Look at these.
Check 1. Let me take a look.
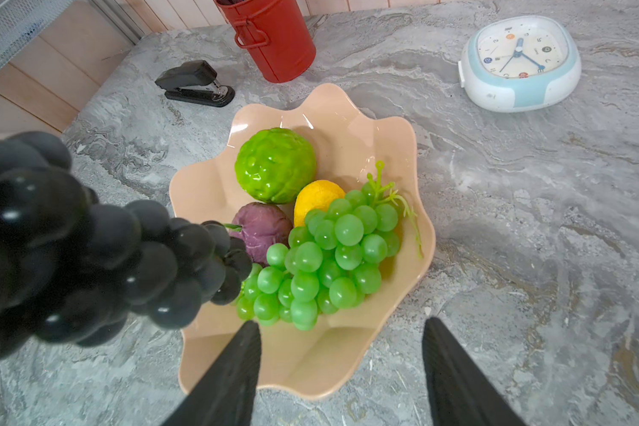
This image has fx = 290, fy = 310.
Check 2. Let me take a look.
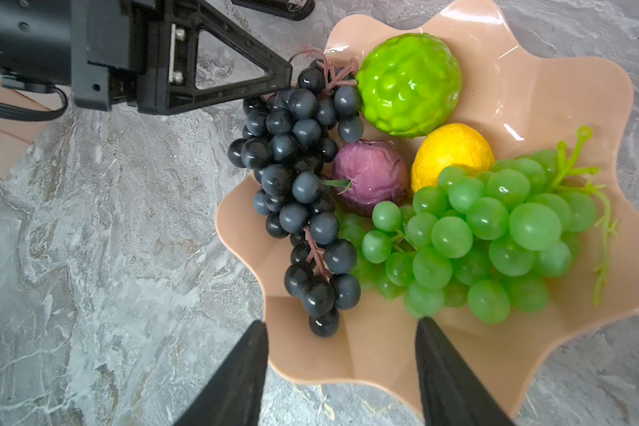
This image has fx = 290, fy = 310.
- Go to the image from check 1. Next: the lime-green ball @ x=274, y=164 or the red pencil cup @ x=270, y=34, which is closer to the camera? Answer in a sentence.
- Pretty sure it's the lime-green ball.
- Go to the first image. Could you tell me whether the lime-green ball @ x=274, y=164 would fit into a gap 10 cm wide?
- yes
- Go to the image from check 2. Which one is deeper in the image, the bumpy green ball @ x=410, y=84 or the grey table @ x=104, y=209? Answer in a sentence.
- I'd go with the grey table.
